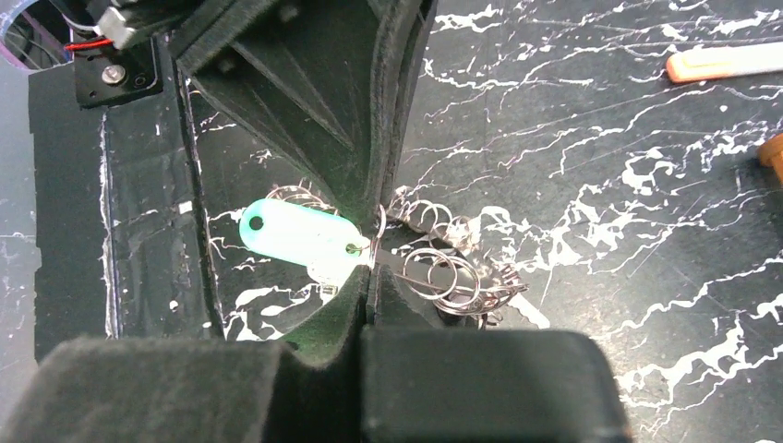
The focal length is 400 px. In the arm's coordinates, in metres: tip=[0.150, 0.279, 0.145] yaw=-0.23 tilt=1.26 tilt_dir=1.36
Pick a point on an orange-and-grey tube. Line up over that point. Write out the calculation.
Orange-and-grey tube: pixel (710, 64)
Where the gripper would land: (388, 325)
Offset right in the picture ≈ 0.258 m
Offset up in the picture ≈ 0.194 m
Picture right, in the arm's axes = (cos(yaw), sin(yaw)) = (cos(-0.23), sin(-0.23)) = (0.974, -0.228)
Picture up, in the arm's axes = (-sin(yaw), cos(yaw)) = (0.228, 0.974)
Move = offset right * picture right + offset up * picture up = 0.258 * (0.974, -0.228) + 0.194 * (0.228, 0.974) = (0.296, 0.130) m
Goal = tip + move = (0.150, 0.279) + (0.296, 0.130) = (0.446, 0.409) m
Distance to move = sqrt(0.296^2 + 0.130^2) = 0.323 m
Lined up before the move (within 0.02 m)? 0.323 >= 0.02, so no
